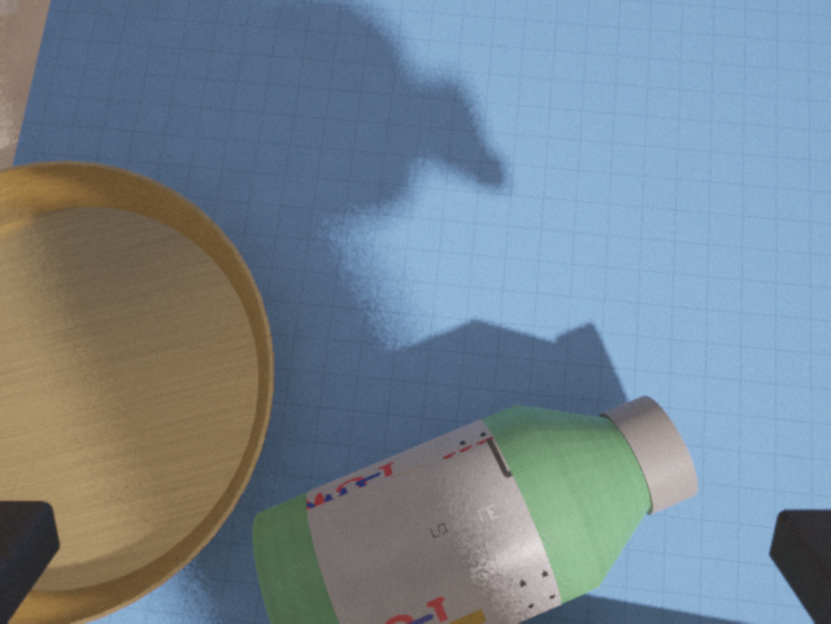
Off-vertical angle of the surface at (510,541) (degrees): 81°
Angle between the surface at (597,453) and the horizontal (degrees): 36°
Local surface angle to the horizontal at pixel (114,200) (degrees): 58°
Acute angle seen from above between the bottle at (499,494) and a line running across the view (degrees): 22°
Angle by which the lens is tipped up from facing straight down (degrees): 12°
